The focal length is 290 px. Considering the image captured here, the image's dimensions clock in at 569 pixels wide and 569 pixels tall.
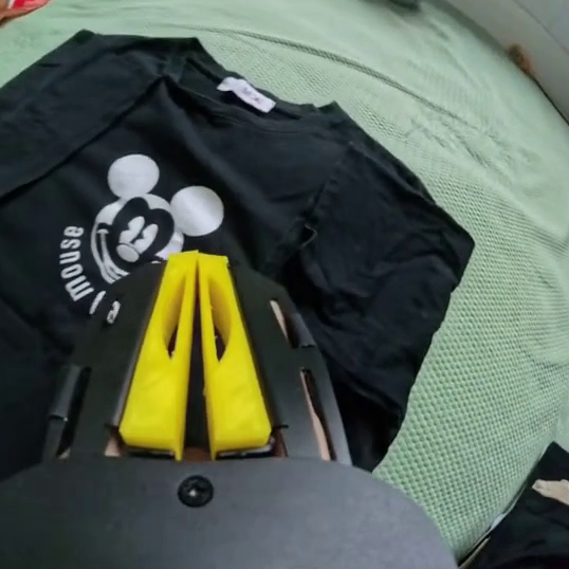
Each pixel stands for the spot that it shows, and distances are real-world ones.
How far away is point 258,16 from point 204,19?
0.313 feet

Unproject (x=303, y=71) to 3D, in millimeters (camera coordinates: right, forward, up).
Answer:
(42, 345, 287)

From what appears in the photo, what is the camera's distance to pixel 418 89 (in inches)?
16.77

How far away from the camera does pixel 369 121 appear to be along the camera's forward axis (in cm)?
34.4

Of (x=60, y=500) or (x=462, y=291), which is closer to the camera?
(x=60, y=500)

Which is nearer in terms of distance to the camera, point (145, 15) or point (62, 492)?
point (62, 492)

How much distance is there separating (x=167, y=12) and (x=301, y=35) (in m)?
0.22

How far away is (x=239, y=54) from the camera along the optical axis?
0.32 metres

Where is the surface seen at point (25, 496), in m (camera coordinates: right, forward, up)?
(-0.045, 0.032, -0.043)

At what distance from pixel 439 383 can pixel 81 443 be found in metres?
0.30

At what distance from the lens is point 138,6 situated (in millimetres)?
317

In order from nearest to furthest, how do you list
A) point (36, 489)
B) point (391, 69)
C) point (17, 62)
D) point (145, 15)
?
point (36, 489) → point (17, 62) → point (145, 15) → point (391, 69)

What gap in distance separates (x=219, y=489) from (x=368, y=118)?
1.335 feet

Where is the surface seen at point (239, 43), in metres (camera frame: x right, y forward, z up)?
(-0.042, 0.330, 0.338)

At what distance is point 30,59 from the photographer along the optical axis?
0.24 meters

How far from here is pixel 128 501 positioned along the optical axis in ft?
0.13

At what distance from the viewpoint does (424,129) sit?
0.38 meters

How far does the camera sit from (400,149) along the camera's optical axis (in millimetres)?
342

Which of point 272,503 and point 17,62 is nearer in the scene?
point 272,503

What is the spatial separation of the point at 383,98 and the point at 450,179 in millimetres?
147

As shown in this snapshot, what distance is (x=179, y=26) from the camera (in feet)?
1.03

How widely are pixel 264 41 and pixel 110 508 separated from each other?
501 millimetres

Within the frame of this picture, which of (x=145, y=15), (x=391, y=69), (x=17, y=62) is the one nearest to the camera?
(x=17, y=62)
